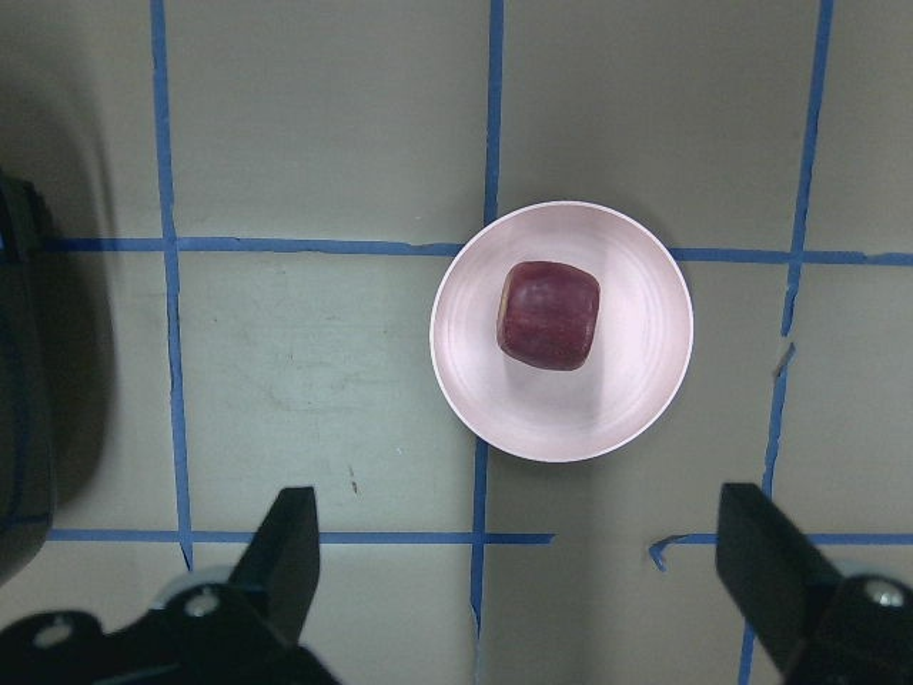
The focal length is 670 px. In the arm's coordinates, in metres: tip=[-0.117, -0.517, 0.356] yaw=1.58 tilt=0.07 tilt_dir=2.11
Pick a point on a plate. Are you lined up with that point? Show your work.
Plate: at (539, 414)
Where the gripper would land: (467, 312)
Offset right in the image: about 0.055 m
Offset up in the image: about -0.081 m
Image right, in the arm's axes = (cos(yaw), sin(yaw)) = (cos(1.58), sin(1.58)) = (-0.009, 1.000)
Image up, in the arm's axes = (-sin(yaw), cos(yaw)) = (-1.000, -0.009)
Move = offset right * image right + offset up * image up = 0.055 * (-0.009, 1.000) + (-0.081) * (-1.000, -0.009) = (0.081, 0.056) m
New position = tip + move = (-0.117, -0.517) + (0.081, 0.056) = (-0.036, -0.461) m
Distance to move = sqrt(0.081^2 + 0.056^2) = 0.098 m
Lined up (within 0.02 m)? 0.098 >= 0.02, so no
